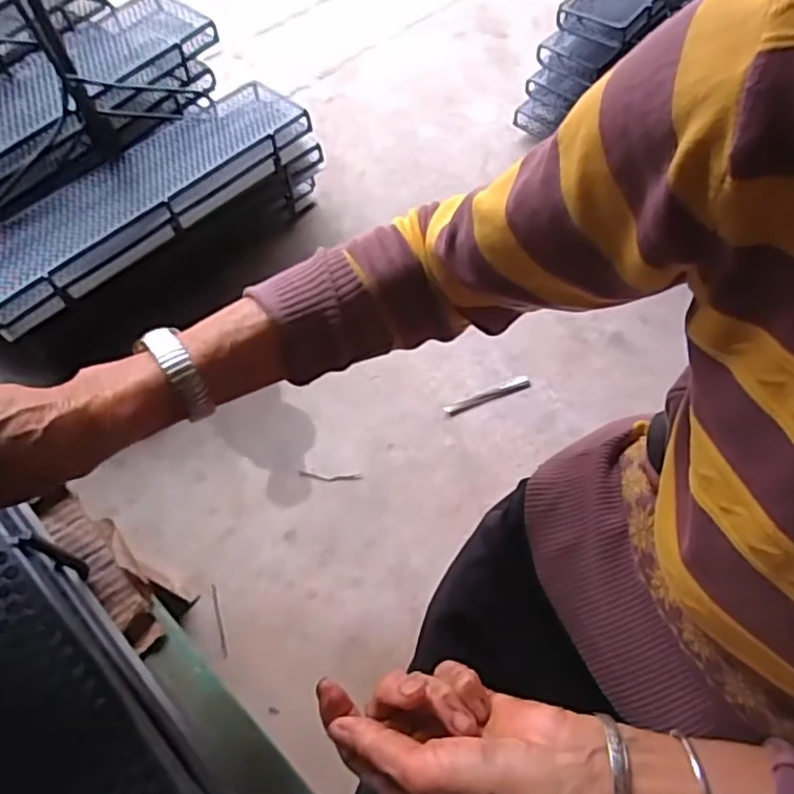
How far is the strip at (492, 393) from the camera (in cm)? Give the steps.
Opposite edges: (444, 411), (530, 379)
Real span ~ 17.0 cm
Apparent span = sqrt((530 - 444)**2 + (411 - 379)**2) = 92 px
Focal length ~ 650 px
Depth = focal length * real span / apparent span = 650 * 17.0 / 92 = 120.1 cm
